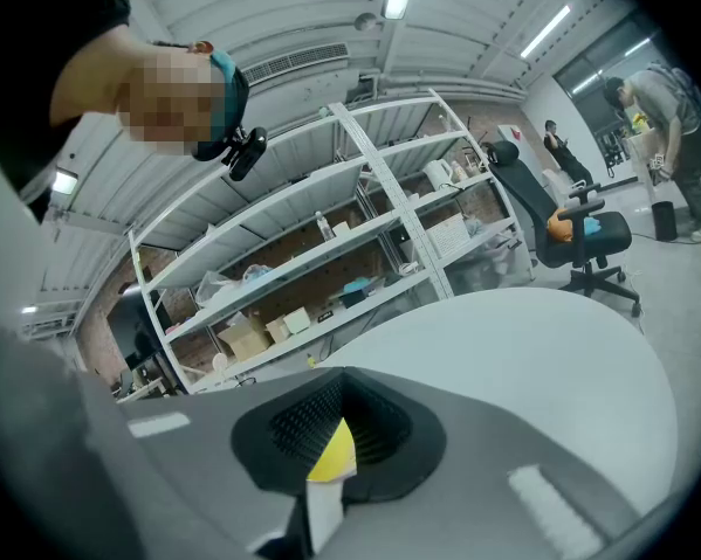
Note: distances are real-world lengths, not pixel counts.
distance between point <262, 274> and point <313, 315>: 72 cm.
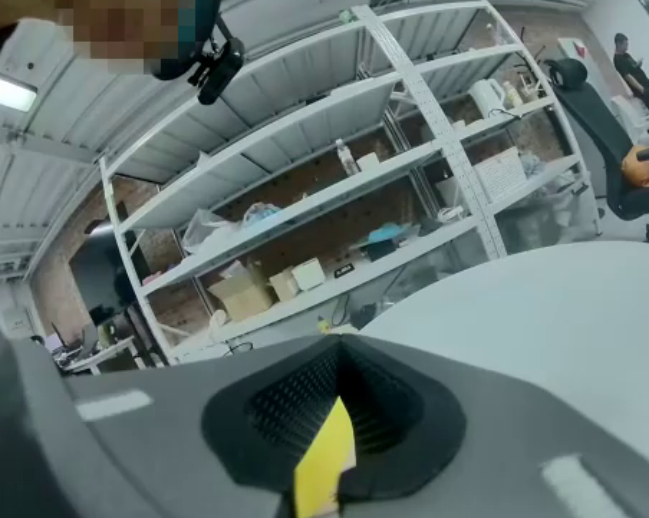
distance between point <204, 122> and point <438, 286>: 153 cm.
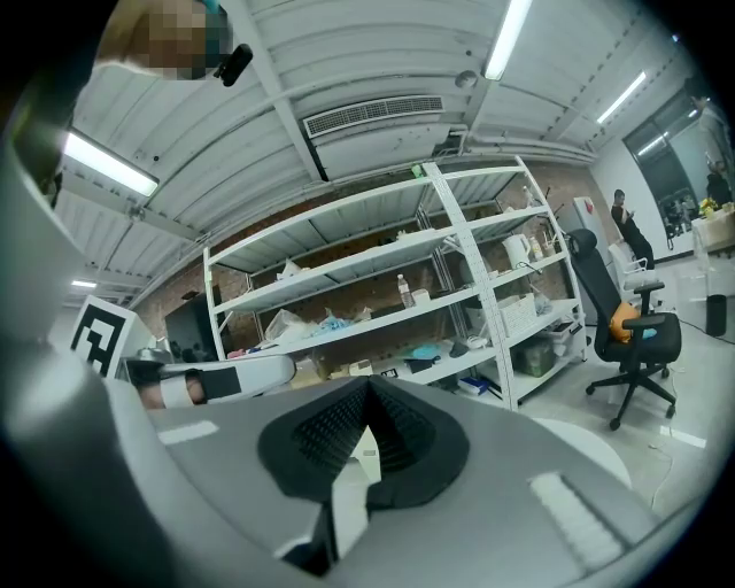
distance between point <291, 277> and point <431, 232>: 92 cm.
